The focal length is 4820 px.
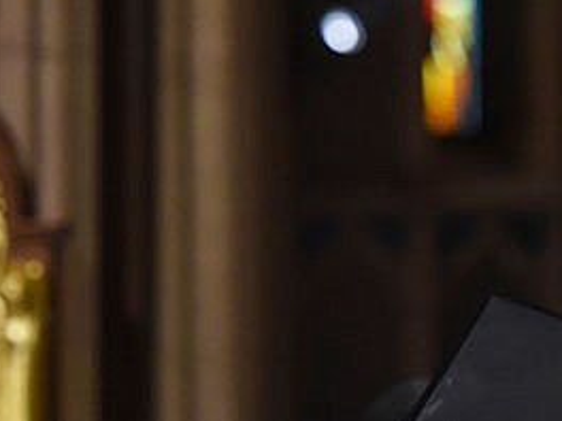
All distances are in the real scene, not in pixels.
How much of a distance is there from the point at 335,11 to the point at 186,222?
115 centimetres

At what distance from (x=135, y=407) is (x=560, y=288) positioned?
150 centimetres

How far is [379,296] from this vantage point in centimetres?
1348

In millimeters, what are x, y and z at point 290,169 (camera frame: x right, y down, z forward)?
(27, -115, 13361)

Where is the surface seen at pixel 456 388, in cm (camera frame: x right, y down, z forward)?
(14, 14, 381)

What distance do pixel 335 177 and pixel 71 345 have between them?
182 centimetres

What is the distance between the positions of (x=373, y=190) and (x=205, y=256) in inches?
45.3

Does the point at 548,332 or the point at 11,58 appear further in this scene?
the point at 11,58

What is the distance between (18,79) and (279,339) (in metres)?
1.56

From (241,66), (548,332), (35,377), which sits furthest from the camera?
(241,66)

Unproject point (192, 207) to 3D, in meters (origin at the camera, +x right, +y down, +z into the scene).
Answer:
(-0.23, -0.01, 12.48)

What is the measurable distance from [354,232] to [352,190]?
0.39ft

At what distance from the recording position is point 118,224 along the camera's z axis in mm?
12390

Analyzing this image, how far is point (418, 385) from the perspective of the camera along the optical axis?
857 cm

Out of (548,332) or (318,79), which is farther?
(318,79)

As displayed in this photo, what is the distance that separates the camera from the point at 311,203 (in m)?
13.4

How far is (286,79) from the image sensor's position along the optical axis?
13300mm

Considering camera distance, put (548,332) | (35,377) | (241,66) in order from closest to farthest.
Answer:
1. (548,332)
2. (35,377)
3. (241,66)

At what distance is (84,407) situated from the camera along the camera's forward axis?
11881mm

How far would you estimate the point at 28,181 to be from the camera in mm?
10846

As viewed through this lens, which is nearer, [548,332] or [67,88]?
[548,332]

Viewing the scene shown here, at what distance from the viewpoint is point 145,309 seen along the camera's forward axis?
488 inches

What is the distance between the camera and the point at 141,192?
40.9ft
